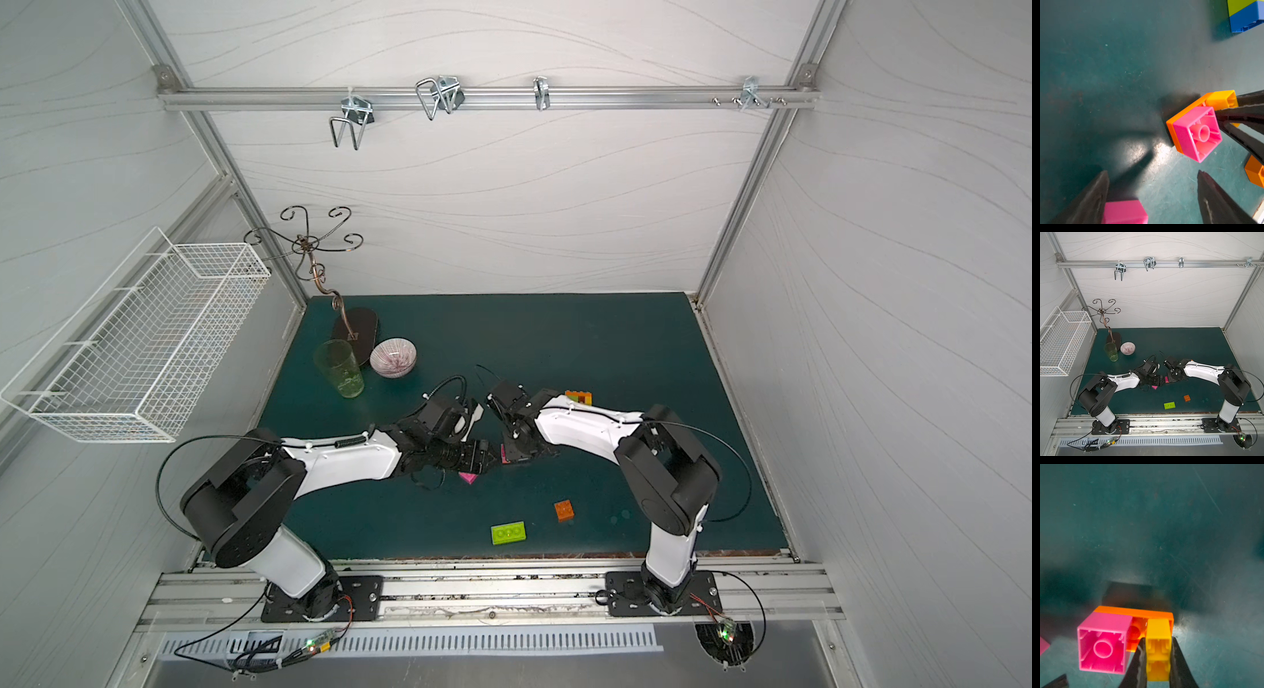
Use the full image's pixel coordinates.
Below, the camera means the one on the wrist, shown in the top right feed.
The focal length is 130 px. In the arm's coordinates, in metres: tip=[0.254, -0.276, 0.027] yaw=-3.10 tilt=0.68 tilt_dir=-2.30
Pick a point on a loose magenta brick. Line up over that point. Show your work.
Loose magenta brick: at (1125, 212)
Spot straight below the gripper: (1146, 171)
Error right in the picture ≈ -0.022 m
Error up in the picture ≈ -0.018 m
Picture right, in the arm's axes = (cos(yaw), sin(yaw)) = (cos(-3.10), sin(-3.10)) = (-0.999, -0.042)
Picture up, in the arm's axes = (-sin(yaw), cos(yaw)) = (0.042, -0.999)
Move = error right × picture right + error up × picture up = -0.022 × (-0.999, -0.042) + (-0.018) × (0.042, -0.999) = (0.021, 0.019) m
Target = tip + move = (0.254, -0.276) + (0.021, 0.019) = (0.275, -0.257) m
Length of the move = √(0.021² + 0.019²) = 0.028 m
Lined up to begin with (within 0.02 m)? 0.028 ≥ 0.02, so no
